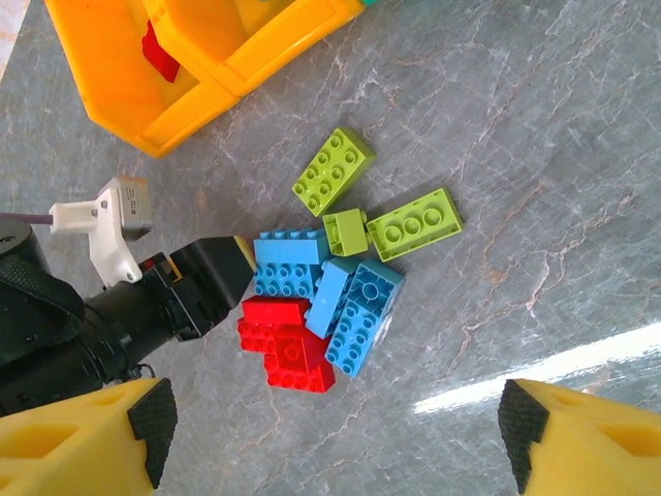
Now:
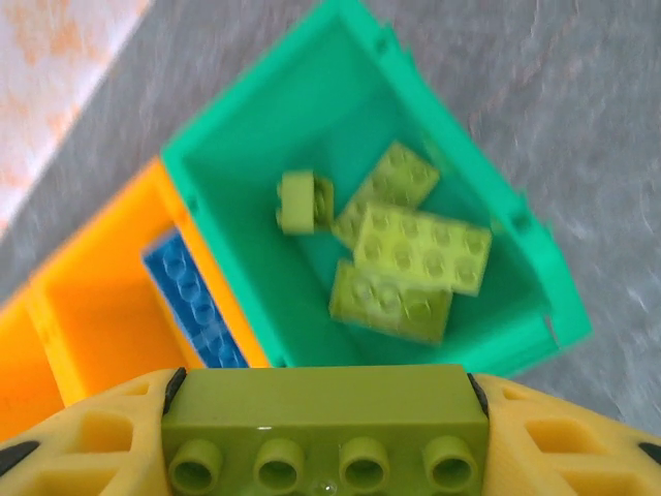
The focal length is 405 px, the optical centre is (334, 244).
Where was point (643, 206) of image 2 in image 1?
out of view
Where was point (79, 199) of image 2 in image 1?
out of view
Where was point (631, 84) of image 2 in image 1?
out of view
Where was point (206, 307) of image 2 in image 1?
out of view
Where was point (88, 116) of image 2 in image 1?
out of view
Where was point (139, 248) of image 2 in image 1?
out of view
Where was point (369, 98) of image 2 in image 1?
out of view
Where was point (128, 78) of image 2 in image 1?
out of view
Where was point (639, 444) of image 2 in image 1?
on the gripper
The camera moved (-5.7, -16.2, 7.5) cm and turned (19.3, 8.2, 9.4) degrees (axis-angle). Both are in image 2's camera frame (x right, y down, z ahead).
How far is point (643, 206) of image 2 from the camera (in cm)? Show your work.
Match in image 1: out of view, so can't triangulate
Depth by eye ≈ 19.5 cm
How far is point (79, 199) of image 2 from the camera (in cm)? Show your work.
Match in image 1: out of view, so can't triangulate
Depth by eye ≈ 33.9 cm
